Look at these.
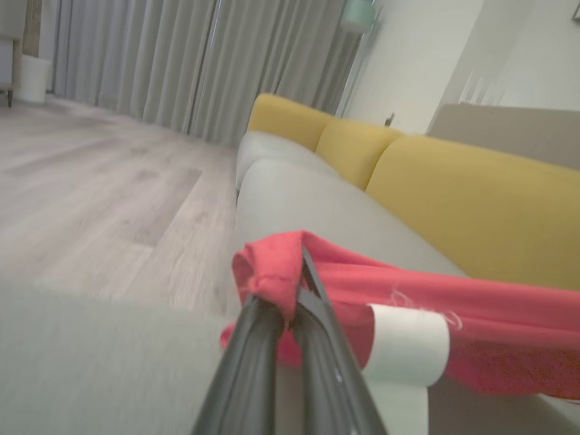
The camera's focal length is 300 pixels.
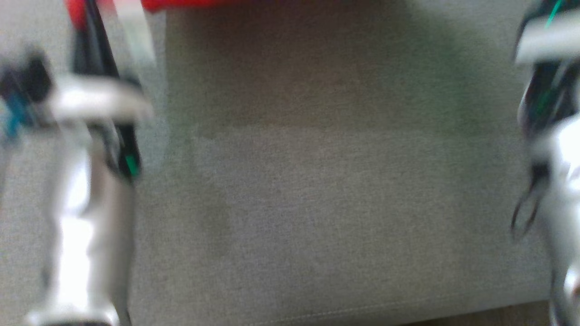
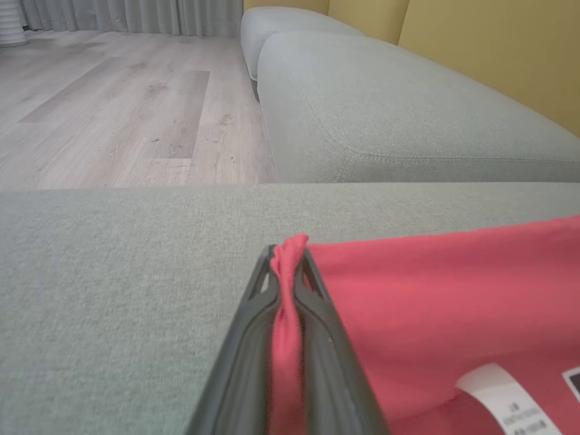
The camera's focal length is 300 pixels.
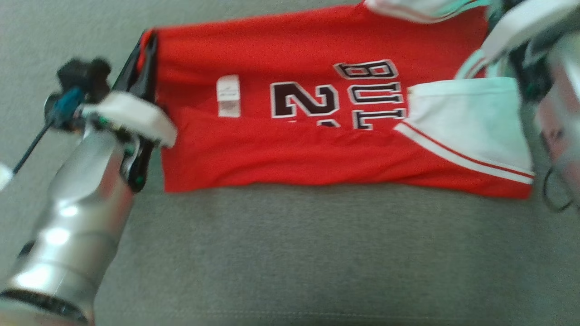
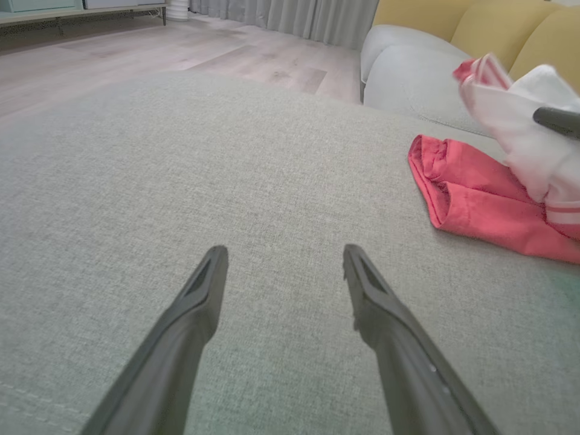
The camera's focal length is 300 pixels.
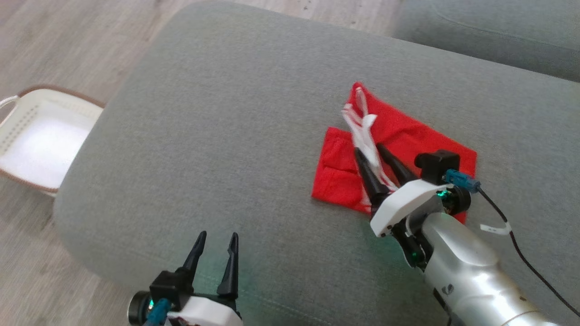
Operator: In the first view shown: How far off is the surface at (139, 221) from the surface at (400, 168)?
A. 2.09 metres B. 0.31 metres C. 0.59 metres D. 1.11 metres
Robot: D. 1.11 metres
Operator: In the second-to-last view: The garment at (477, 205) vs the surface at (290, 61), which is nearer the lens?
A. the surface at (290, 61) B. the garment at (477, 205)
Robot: B. the garment at (477, 205)
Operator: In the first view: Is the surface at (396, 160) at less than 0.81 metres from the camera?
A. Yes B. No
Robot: B. No
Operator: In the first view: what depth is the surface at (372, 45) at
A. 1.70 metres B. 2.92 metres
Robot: B. 2.92 metres
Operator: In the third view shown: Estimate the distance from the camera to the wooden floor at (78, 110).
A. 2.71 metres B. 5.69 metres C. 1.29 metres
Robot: C. 1.29 metres
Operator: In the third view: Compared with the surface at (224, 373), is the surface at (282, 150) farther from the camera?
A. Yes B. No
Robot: A. Yes
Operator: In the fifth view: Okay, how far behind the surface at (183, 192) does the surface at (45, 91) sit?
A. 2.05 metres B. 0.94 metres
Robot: B. 0.94 metres
